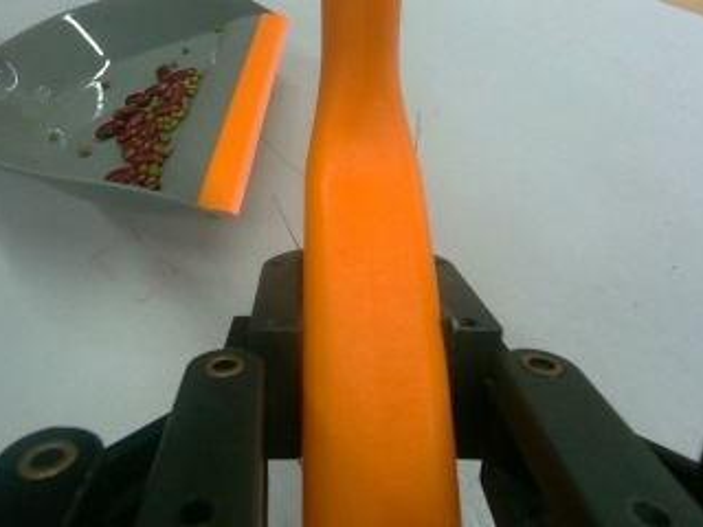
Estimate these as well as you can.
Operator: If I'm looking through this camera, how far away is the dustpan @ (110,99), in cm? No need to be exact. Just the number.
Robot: 27
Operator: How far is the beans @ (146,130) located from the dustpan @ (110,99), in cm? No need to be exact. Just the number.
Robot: 5
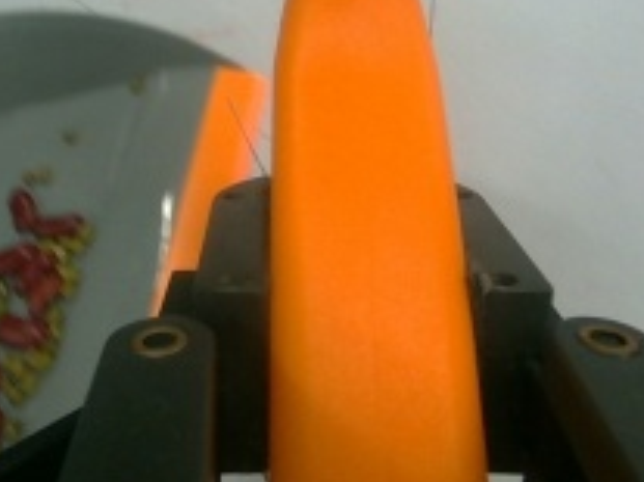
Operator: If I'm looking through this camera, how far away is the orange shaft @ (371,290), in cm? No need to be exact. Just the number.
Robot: 8
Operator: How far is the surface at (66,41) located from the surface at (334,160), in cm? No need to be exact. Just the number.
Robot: 19
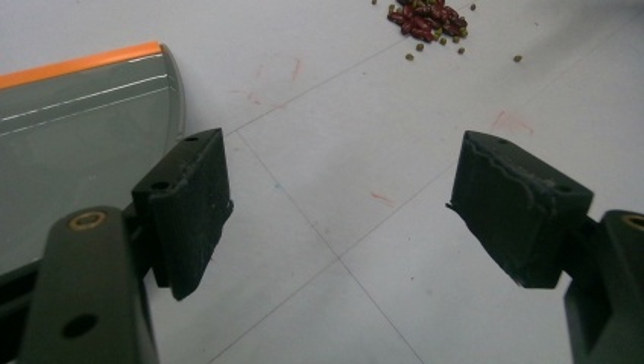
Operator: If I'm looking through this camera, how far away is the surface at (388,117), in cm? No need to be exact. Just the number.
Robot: 21
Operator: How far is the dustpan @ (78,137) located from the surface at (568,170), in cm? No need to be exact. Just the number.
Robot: 29
